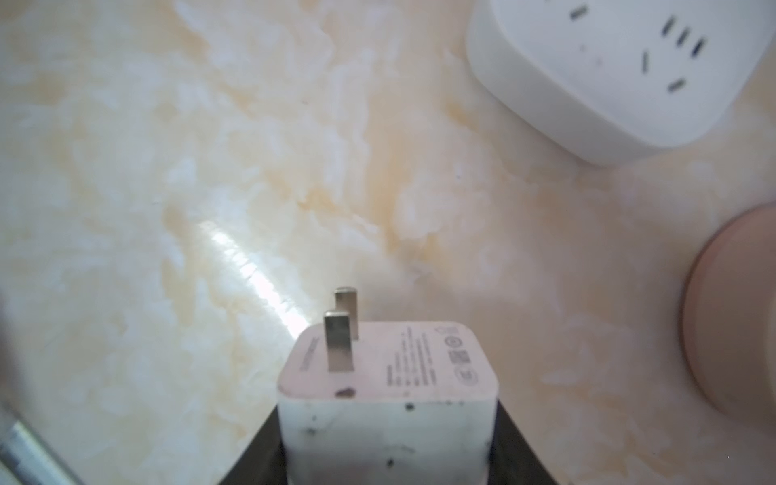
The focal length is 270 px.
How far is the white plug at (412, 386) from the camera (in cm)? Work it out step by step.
True span ≈ 5.2 cm
Edge pixels: (278, 386), (498, 386)
Span in pixels = 498 - 278 = 220 px
Distance = focal length × true span / span in pixels = 270 × 5.2 / 220 = 6.4 cm
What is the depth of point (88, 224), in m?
0.120
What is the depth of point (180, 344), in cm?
12.3
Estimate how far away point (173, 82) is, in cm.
11.9
